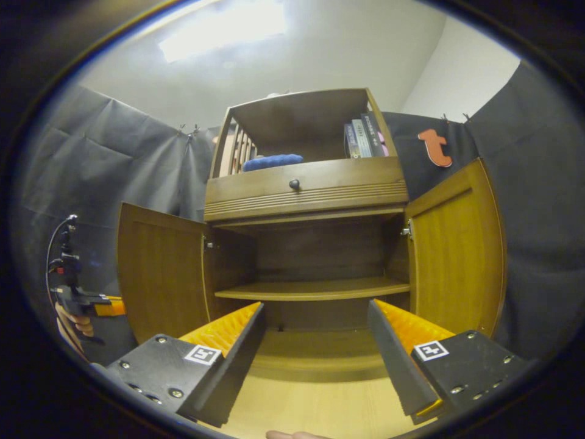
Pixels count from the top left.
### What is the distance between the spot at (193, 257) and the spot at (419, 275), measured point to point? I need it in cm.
around 56.9 centimetres

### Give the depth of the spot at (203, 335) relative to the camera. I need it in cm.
around 8.9 centimetres

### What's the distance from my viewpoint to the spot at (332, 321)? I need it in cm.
around 73.7 centimetres

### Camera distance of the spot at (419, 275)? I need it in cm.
around 36.7 centimetres

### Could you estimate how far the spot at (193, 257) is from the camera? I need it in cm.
around 46.6 centimetres

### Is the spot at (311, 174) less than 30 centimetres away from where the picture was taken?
no

